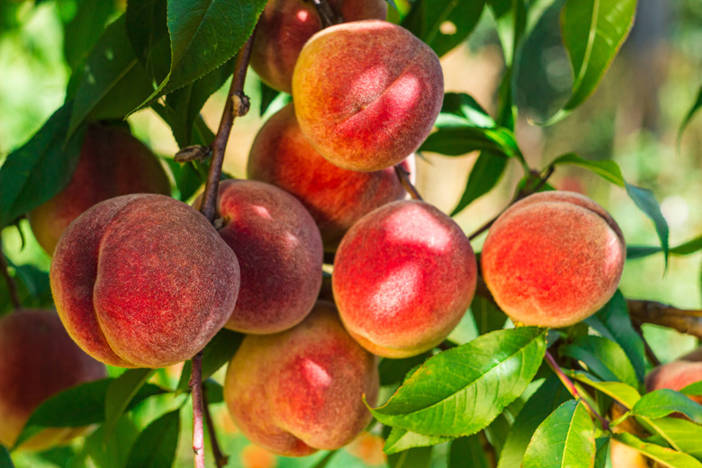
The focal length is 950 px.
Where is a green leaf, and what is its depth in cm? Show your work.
Location: (466, 384)
Opposite edges: (387, 424), (544, 343)
Size in the image = sqrt((544 - 387)^2 + (424 - 343)^2) = 177 px
Real size: about 6.7 cm
Depth = focal length * real size / size in the image = 950 * 6.7 / 177 = 36.0 cm
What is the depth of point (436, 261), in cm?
38.2
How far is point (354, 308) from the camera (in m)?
0.386
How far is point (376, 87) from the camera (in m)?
0.375
